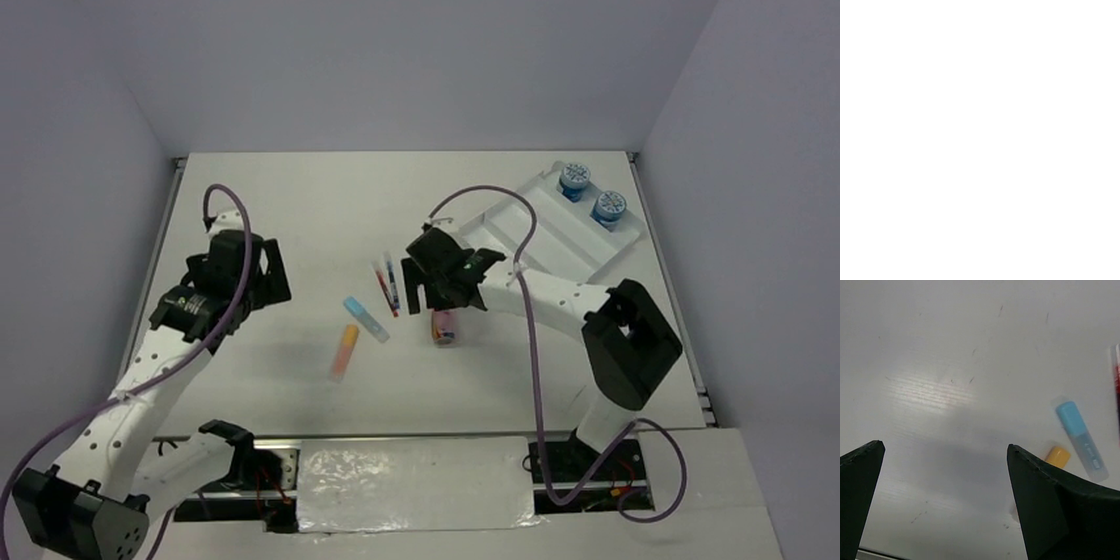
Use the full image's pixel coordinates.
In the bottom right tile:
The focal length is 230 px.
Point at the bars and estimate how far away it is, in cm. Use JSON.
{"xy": [1081, 440], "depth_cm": 30.2}
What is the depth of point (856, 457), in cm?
11.2
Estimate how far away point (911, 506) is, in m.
0.325
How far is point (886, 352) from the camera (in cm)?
31.7
